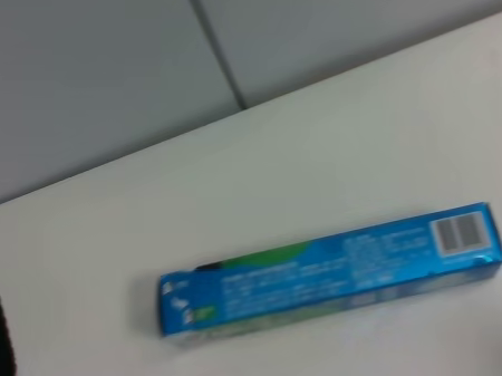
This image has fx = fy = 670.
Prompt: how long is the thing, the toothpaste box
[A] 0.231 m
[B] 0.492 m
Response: [A]

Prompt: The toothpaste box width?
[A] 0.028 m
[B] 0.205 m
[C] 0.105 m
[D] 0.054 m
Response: [D]

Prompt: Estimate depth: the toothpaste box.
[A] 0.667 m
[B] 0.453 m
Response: [B]

